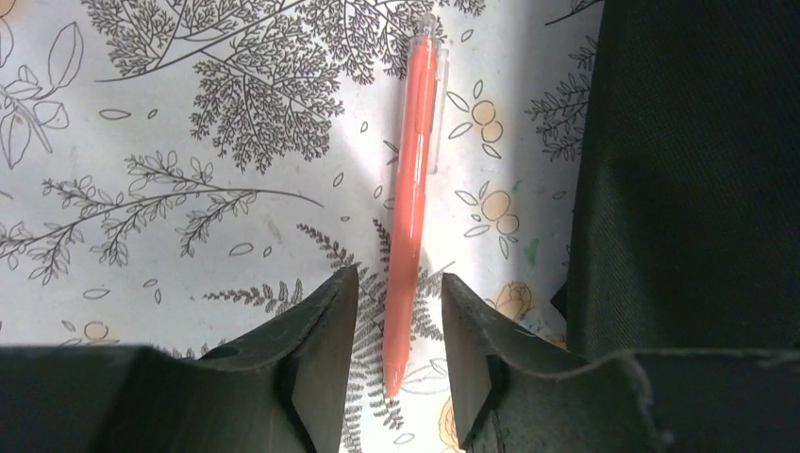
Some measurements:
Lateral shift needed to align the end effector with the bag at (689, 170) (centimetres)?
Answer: 8.0 centimetres to the right.
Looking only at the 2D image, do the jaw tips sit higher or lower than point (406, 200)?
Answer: The jaw tips are lower in the 2D image.
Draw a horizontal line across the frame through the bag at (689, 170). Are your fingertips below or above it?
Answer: The fingertips appear below the bag at (689, 170) in the frame.
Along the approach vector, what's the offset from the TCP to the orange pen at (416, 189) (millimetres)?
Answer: About 25 millimetres along the axis.
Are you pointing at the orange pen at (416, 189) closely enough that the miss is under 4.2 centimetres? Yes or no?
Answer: yes
